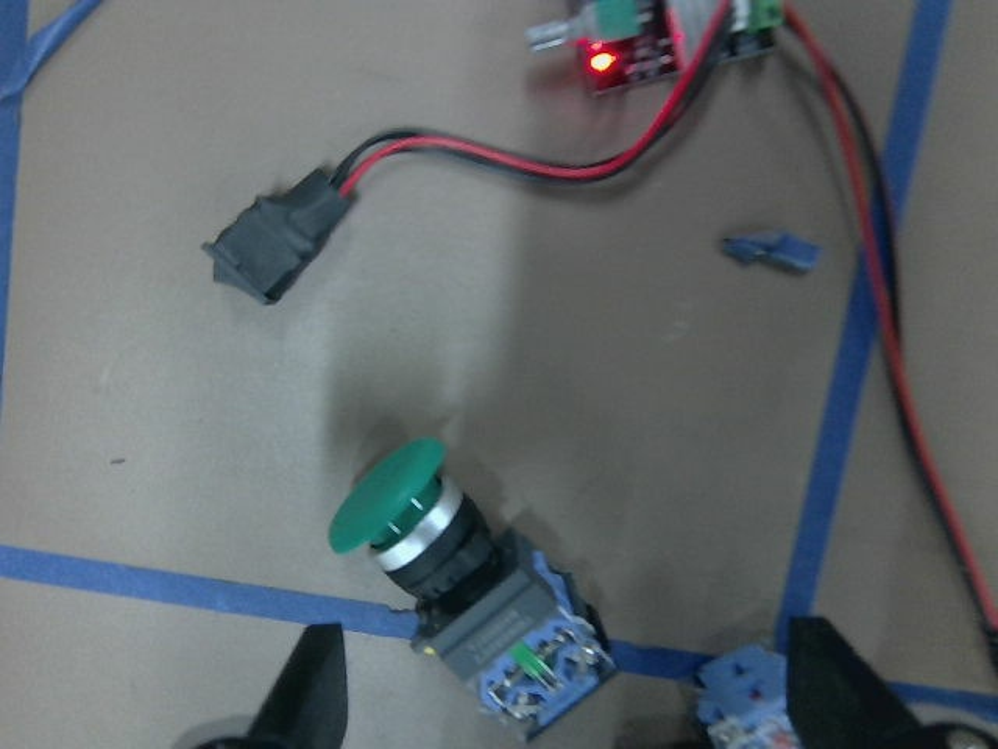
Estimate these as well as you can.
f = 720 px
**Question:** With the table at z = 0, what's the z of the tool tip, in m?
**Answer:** 0.055

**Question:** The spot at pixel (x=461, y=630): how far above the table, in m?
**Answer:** 0.029

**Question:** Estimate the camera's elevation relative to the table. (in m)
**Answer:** 0.203

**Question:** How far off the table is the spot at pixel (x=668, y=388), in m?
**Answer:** 0.000

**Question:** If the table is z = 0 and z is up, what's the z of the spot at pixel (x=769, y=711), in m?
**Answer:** 0.029

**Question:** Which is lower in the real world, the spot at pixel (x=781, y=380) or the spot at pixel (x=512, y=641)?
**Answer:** spot at pixel (x=781, y=380)

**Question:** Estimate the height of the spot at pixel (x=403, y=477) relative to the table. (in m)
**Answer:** 0.029

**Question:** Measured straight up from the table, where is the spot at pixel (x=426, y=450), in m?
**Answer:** 0.022

